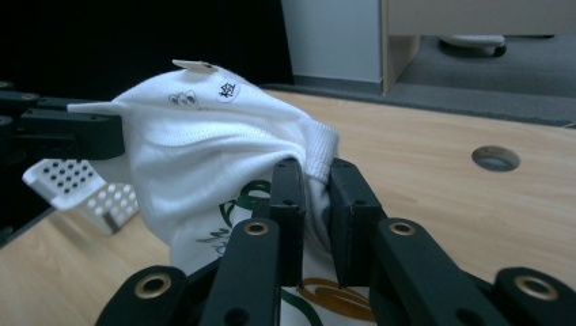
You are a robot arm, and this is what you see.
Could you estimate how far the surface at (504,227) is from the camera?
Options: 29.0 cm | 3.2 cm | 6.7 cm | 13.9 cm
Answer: 29.0 cm
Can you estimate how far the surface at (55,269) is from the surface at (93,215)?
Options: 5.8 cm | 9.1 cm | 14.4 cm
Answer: 9.1 cm
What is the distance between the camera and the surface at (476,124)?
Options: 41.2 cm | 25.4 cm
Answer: 41.2 cm
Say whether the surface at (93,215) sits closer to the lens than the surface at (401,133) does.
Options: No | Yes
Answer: Yes
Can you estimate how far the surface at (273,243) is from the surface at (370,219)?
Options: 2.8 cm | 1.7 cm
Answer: 2.8 cm
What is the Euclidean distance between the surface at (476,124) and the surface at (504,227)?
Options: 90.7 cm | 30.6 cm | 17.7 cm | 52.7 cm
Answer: 17.7 cm
